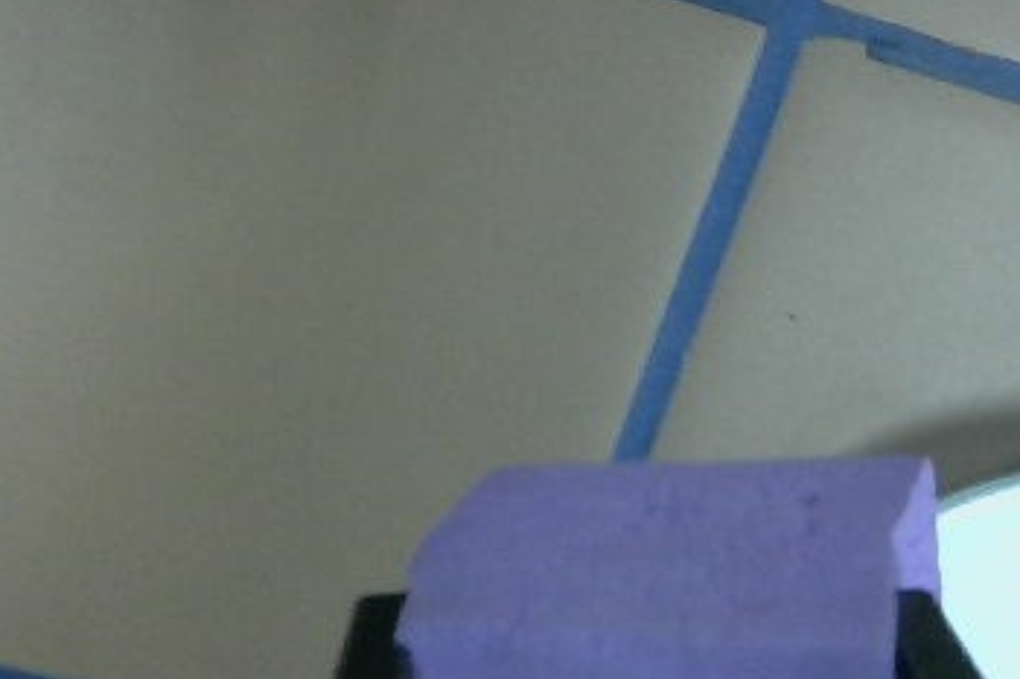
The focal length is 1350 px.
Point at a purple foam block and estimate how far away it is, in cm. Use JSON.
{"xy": [654, 648], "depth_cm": 13.8}
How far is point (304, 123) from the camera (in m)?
0.339
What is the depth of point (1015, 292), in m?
0.358
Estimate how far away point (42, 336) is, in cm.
35.2
